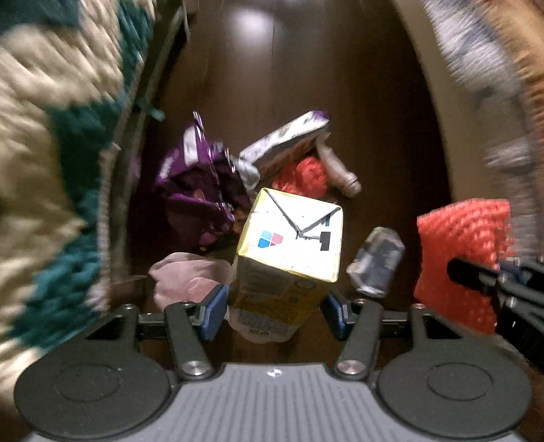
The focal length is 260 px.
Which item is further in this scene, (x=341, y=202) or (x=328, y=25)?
(x=328, y=25)

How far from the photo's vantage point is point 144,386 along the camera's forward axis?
49 mm

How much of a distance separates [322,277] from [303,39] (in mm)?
654

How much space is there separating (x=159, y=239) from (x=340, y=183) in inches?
12.86

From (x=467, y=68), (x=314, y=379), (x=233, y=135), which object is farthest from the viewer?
(x=233, y=135)

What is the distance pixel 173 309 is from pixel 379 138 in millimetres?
555

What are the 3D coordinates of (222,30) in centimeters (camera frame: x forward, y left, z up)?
(51.8, 12.1, 46.4)

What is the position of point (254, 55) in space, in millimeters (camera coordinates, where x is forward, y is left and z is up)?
(516, 39, 372)

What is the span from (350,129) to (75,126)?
500mm

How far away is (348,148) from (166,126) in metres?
0.359

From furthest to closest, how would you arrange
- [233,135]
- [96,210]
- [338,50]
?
[338,50] → [233,135] → [96,210]

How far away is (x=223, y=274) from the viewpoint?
383 mm

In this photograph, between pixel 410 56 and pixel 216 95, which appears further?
pixel 410 56

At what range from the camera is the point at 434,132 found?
1.842 feet

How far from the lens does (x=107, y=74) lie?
16.0cm

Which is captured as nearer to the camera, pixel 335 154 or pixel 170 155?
pixel 170 155

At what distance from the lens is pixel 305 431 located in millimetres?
40

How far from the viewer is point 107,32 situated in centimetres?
14.1

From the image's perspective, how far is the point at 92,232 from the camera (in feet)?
0.636

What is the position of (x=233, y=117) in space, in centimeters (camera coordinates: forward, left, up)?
(48.2, 7.3, 19.9)

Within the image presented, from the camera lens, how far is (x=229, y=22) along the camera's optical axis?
52.7cm

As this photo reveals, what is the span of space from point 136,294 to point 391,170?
536mm

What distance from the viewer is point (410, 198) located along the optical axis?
51.9 centimetres
